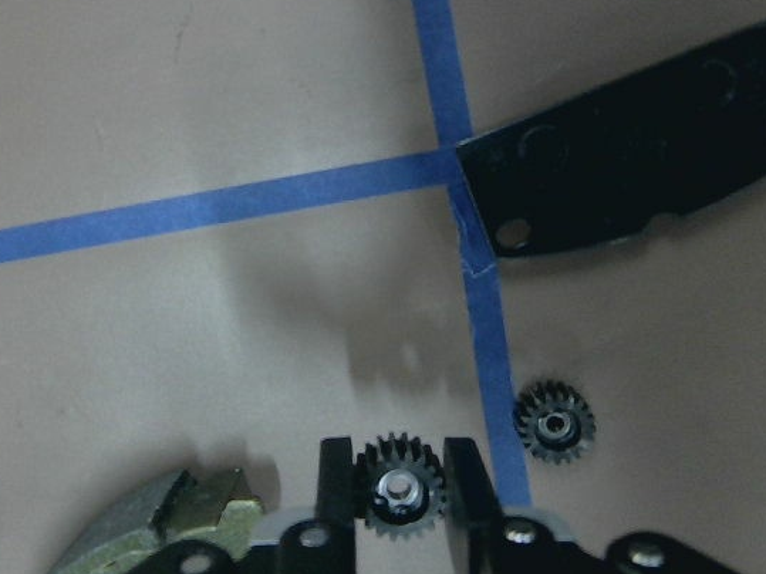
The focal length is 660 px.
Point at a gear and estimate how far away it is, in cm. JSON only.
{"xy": [552, 417], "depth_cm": 19.0}
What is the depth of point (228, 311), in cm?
19.8
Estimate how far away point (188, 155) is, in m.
0.191
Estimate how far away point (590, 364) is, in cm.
19.5
